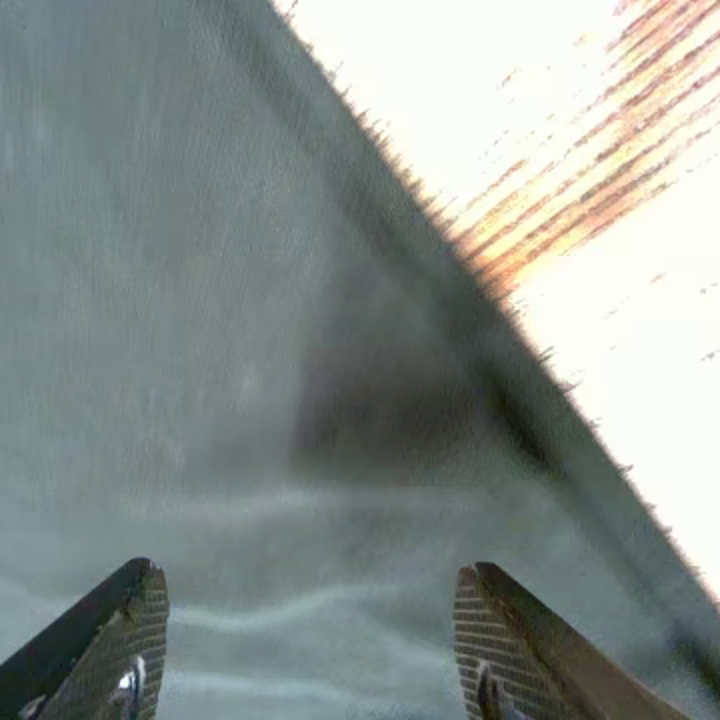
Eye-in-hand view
fingertip-to-dark fabric near [89, 329] lateral offset:
left 50 millimeters
the dark fabric near [89, 329] forward distance from tips along the gripper's pointing direction:
65 millimeters
EE-frame vertical error the dark fabric near [89, 329]:
up 15 millimeters
